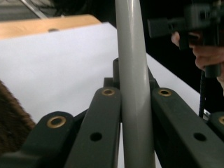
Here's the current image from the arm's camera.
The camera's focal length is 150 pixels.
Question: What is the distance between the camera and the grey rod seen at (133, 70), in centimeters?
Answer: 8.5 cm

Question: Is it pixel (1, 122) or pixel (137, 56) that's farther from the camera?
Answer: pixel (1, 122)

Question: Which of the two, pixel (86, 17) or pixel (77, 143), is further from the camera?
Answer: pixel (86, 17)

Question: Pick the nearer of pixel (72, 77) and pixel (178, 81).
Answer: pixel (72, 77)

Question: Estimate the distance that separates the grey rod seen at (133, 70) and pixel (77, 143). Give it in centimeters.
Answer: 4.9 cm

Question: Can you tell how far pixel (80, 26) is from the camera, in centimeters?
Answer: 61.7 cm

